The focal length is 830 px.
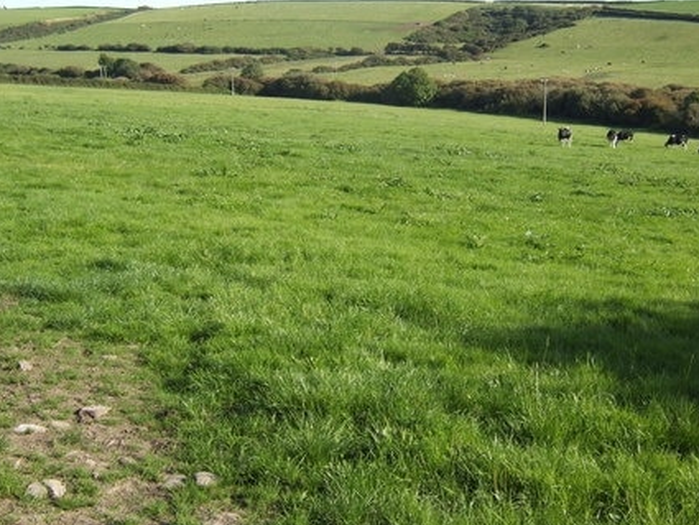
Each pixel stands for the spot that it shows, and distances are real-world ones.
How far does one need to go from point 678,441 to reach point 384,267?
655 cm

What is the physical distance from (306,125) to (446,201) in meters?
27.3

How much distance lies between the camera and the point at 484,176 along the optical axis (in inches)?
1044

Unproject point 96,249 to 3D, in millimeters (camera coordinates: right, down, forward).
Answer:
(-3847, -199, 12784)

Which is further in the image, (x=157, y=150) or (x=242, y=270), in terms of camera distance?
(x=157, y=150)

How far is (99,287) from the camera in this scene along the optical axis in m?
10.6

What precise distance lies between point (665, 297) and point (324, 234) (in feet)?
19.5

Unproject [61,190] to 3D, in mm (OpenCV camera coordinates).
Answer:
(-6301, -1585, 18479)

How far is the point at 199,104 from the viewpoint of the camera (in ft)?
204

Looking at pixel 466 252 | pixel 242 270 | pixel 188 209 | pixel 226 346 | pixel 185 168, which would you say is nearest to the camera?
pixel 226 346

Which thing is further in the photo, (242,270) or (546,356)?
(242,270)

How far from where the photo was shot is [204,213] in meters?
16.4

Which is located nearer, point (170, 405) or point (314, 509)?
point (314, 509)

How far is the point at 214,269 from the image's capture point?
11.8m

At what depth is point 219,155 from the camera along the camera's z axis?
86.3 feet

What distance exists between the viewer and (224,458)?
5.98 meters

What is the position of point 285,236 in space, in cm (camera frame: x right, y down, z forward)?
(-110, -45, 1429)

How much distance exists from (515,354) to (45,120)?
29.9 m

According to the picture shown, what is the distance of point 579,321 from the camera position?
9633 millimetres

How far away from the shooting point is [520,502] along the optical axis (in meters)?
5.20

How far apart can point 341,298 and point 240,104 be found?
61343 millimetres

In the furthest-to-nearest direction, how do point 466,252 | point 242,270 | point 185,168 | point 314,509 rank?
point 185,168 → point 466,252 → point 242,270 → point 314,509

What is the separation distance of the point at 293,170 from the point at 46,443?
18479 millimetres
